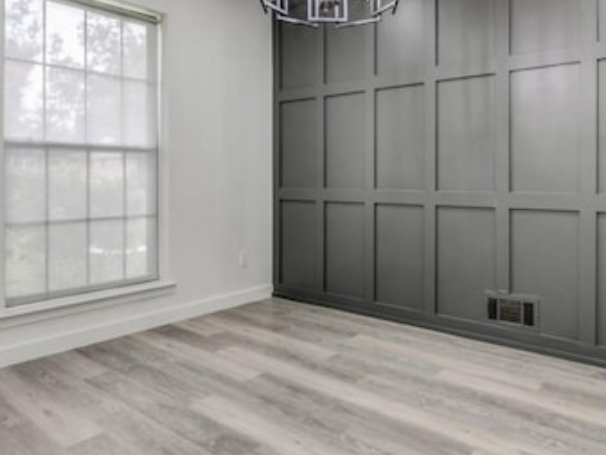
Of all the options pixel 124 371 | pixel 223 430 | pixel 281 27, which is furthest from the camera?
pixel 281 27

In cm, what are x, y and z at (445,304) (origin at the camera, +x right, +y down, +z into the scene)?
(103, 54, 380)

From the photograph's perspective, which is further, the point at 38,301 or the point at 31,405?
the point at 38,301

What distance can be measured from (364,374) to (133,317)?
1776 mm

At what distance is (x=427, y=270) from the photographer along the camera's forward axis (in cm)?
386

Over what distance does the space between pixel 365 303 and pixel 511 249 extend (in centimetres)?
128

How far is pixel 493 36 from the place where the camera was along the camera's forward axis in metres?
3.38

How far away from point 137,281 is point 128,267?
0.42 ft

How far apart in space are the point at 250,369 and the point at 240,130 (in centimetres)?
218

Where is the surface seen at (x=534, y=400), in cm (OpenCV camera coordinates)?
(118, 86, 269)

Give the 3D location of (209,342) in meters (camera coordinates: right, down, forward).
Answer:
(-0.63, 0.76, 3.62)

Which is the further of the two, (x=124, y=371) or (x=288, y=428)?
(x=124, y=371)

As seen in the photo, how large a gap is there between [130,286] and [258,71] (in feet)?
7.11

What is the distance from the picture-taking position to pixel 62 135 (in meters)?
3.43

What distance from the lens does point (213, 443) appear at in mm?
2297

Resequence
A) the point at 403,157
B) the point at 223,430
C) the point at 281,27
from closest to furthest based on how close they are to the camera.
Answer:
the point at 223,430, the point at 403,157, the point at 281,27

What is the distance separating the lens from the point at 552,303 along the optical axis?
3298mm

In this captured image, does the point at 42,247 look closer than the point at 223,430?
No

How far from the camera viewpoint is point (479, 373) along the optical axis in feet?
10.0

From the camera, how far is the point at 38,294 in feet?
11.2

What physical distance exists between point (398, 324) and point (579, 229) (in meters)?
1.50

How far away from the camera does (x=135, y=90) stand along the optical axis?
382 centimetres

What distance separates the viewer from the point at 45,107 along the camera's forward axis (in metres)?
3.33
